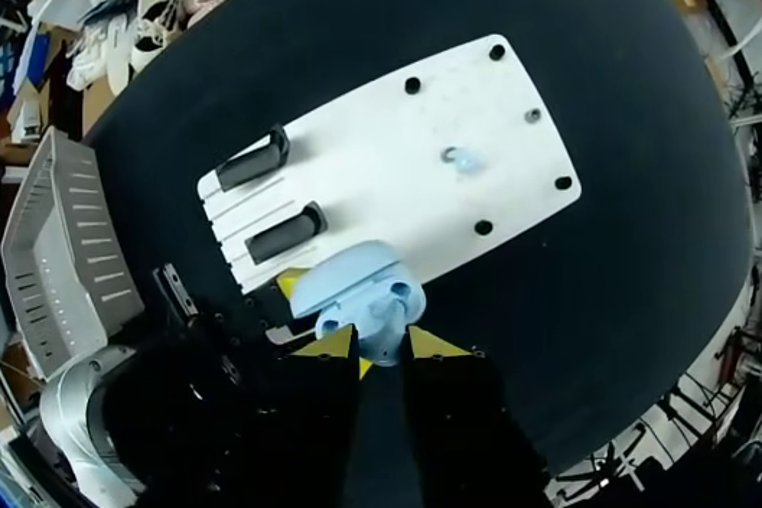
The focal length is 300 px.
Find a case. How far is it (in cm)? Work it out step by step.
Position in the image: (362, 299)
Edges: (310, 268), (412, 322)
Size in the image = sqrt((412 - 310)^2 + (322 - 268)^2) = 115 px
True size: about 4.3 cm
Distance from the camera = focal length * true size / size in the image = 300 * 4.3 / 115 = 11.2 cm
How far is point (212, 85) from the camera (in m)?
0.237
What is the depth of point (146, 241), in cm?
24.7
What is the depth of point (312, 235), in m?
0.209
